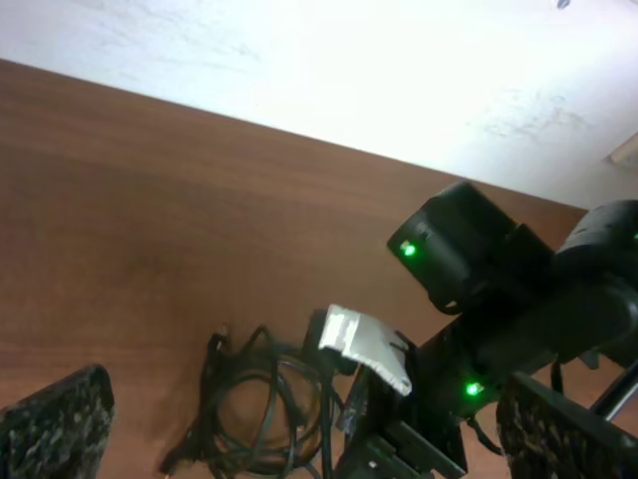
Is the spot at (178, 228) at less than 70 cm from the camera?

yes

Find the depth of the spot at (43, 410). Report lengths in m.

0.070 m

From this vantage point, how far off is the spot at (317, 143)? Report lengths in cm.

74.1 cm

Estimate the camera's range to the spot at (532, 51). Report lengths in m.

0.641 m

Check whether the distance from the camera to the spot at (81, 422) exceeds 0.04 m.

yes

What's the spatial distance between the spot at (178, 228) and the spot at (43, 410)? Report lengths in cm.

48.8 cm

